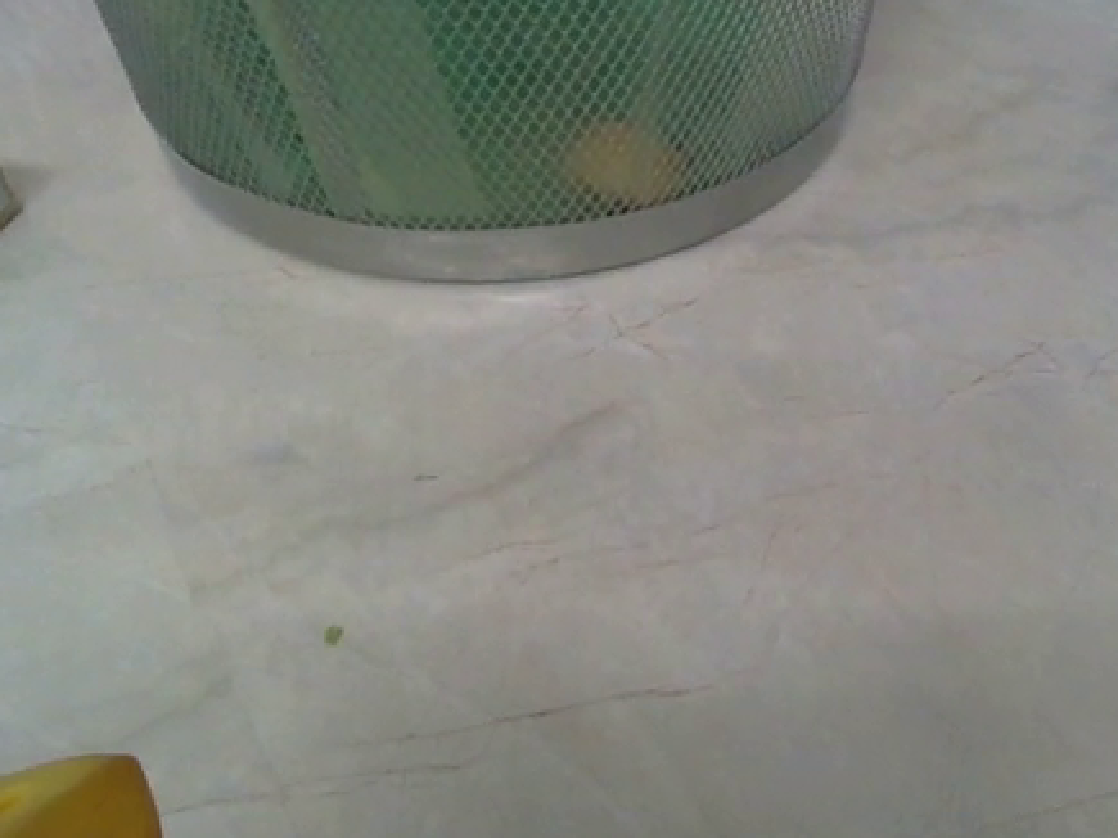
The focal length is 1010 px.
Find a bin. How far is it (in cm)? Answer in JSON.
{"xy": [474, 42], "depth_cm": 20.1}
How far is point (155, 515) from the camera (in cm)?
20.5
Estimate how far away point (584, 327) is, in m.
0.242
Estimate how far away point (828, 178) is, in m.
0.283
